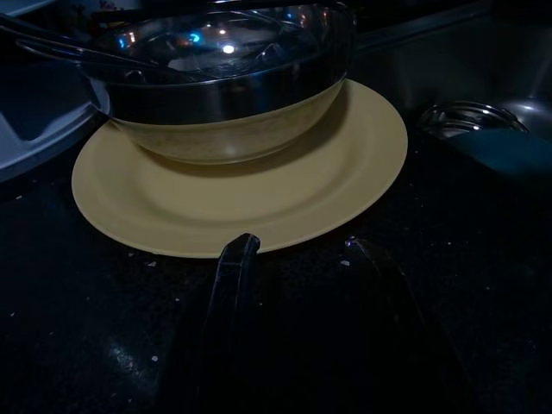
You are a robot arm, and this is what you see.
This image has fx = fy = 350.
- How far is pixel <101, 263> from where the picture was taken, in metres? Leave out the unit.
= 0.183
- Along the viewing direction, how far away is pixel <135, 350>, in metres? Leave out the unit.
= 0.145
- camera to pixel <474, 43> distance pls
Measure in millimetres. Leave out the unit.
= 497
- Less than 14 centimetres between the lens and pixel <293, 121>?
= No.
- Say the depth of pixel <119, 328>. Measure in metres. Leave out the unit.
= 0.154
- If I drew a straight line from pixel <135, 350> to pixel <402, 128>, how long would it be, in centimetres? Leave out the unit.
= 19.5
